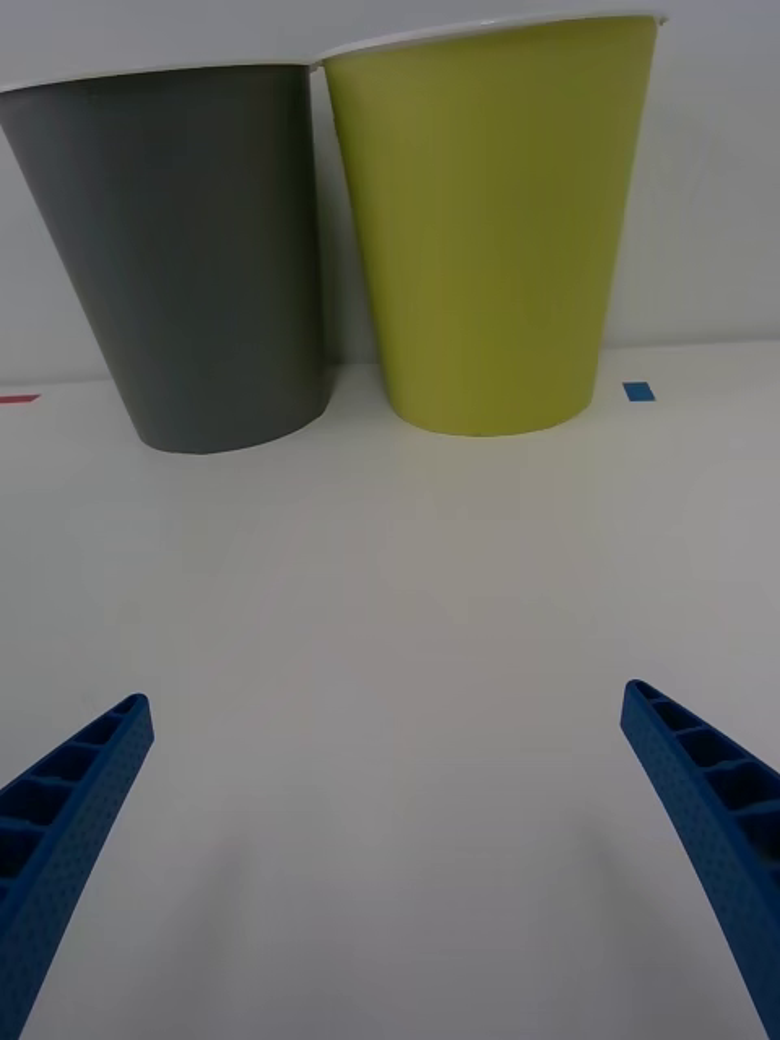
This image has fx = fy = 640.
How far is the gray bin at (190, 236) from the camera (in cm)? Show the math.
Physical span ≈ 23.0 cm
Opposite edges: (152, 72), (176, 450)
Span in pixels = √((176 − 152)² + (450 − 72)²) = 379 px
Distance from the camera = focal length × physical span / span in pixels = 640 × 23.0 / 379 = 38.8 cm
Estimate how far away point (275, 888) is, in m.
0.196
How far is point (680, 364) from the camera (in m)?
0.522
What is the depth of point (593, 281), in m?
0.402
